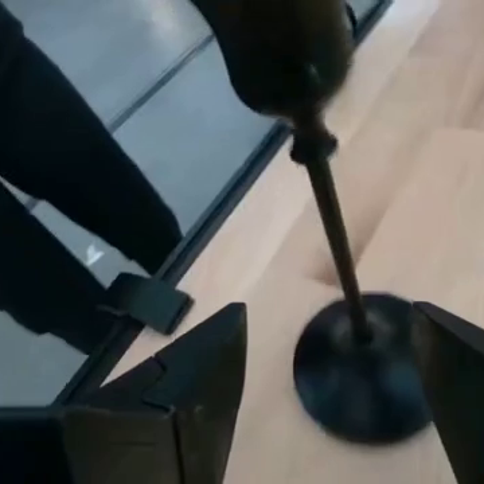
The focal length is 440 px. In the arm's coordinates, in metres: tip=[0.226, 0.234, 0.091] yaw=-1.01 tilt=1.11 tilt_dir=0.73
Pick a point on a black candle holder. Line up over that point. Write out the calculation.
Black candle holder: pixel (356, 370)
Where the gripper would land: (387, 439)
Offset right in the image ≈ -0.007 m
Offset up in the image ≈ 0.026 m
Image right, in the arm's axes = (cos(yaw), sin(yaw)) = (cos(-1.01), sin(-1.01)) = (0.532, -0.847)
Image up, in the arm's axes = (-sin(yaw), cos(yaw)) = (0.847, 0.532)
Move = offset right × image right + offset up × image up = -0.007 × (0.532, -0.847) + 0.026 × (0.847, 0.532) = (0.018, 0.020) m
Target = tip + move = (0.226, 0.234) + (0.018, 0.020) = (0.244, 0.254) m
Length of the move = √(0.018² + 0.020²) = 0.027 m
Lined up before moving (within 0.02 m)? 0.027 ≥ 0.02, so no
